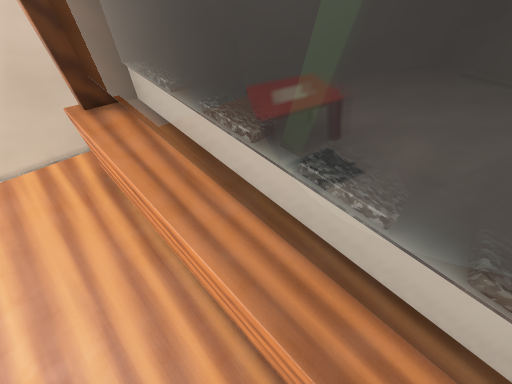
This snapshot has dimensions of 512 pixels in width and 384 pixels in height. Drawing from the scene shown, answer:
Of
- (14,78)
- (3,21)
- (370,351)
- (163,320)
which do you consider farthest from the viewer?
(14,78)

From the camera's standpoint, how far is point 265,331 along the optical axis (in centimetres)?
13.9

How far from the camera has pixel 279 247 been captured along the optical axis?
18.1 cm

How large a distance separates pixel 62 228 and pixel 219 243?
0.966ft

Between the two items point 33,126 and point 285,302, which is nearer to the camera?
point 285,302

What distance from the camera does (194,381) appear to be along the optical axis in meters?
0.208

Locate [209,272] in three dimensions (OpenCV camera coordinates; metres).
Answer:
(-0.041, 0.071, 0.166)

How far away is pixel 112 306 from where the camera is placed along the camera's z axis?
241 millimetres

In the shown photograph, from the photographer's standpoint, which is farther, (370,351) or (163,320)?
(163,320)

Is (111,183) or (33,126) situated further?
(33,126)

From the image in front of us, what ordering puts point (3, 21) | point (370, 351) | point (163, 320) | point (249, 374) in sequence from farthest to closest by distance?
point (3, 21)
point (163, 320)
point (249, 374)
point (370, 351)

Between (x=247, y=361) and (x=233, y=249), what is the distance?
15.6 centimetres

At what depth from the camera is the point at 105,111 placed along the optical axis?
0.287m

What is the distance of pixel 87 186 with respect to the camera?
1.152ft

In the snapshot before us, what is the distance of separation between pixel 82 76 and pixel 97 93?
0.99 inches

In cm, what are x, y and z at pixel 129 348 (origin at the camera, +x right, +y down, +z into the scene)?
(-14.6, 18.0, 21.8)

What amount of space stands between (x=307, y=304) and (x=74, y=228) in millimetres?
360

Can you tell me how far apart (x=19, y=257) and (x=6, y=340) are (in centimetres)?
10.5

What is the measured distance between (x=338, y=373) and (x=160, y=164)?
10.03 inches

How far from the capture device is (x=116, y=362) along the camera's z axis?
21.0cm

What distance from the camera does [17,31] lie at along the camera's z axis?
2.948ft

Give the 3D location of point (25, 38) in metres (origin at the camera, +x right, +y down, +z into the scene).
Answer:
(-1.127, -0.751, 0.926)

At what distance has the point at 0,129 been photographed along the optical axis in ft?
3.384
